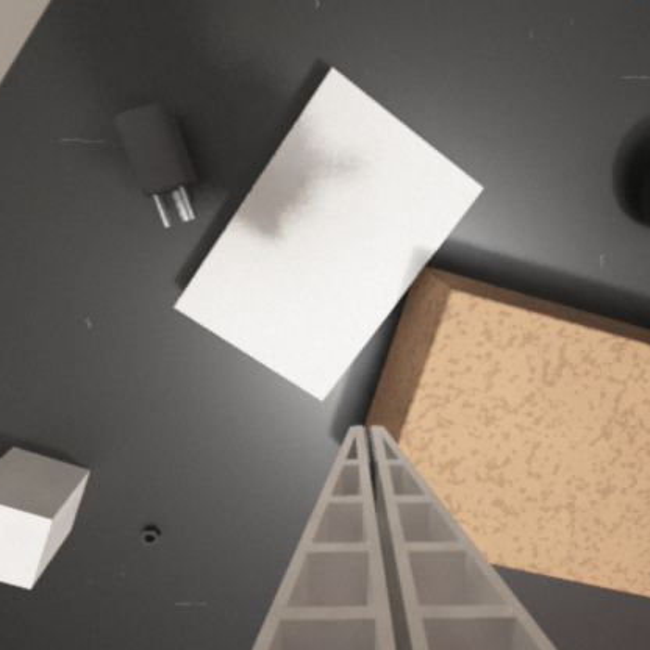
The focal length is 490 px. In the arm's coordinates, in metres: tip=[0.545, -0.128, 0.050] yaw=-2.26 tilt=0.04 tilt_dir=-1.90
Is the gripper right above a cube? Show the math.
Cube: at (14, 517)
Going straight down, the gripper lands at: (337, 317)
Error right in the picture ≈ -0.161 m
Error up in the picture ≈ -0.096 m
Picture right, in the arm's axes = (cos(yaw), sin(yaw)) = (cos(-2.26), sin(-2.26)) = (-0.636, -0.772)
Picture up, in the arm's axes = (-sin(yaw), cos(yaw)) = (0.772, -0.636)
Move = error right · picture right + error up · picture up = -0.161 · (-0.636, -0.772) + (-0.096) · (0.772, -0.636) = (0.028, 0.185) m
New position = tip + move = (0.545, -0.128) + (0.028, 0.185) = (0.573, 0.057) m
Distance to move = √(0.028² + 0.185²) = 0.187 m
Lined up (within 0.02 m)? 0.187 ≥ 0.02, so no
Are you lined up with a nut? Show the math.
Nut: at (150, 539)
Going straight down, the gripper lands at: (337, 317)
Error right in the picture ≈ -0.112 m
Error up in the picture ≈ -0.145 m
Picture right, in the arm's axes = (cos(yaw), sin(yaw)) = (cos(-2.26), sin(-2.26)) = (-0.636, -0.772)
Picture up, in the arm's axes = (-sin(yaw), cos(yaw)) = (0.772, -0.636)
Move = error right · picture right + error up · picture up = -0.112 · (-0.636, -0.772) + (-0.145) · (0.772, -0.636) = (-0.041, 0.179) m
New position = tip + move = (0.545, -0.128) + (-0.041, 0.179) = (0.504, 0.051) m
Distance to move = √((-0.041)² + 0.179²) = 0.184 m
Lined up (within 0.02 m)? 0.184 ≥ 0.02, so no
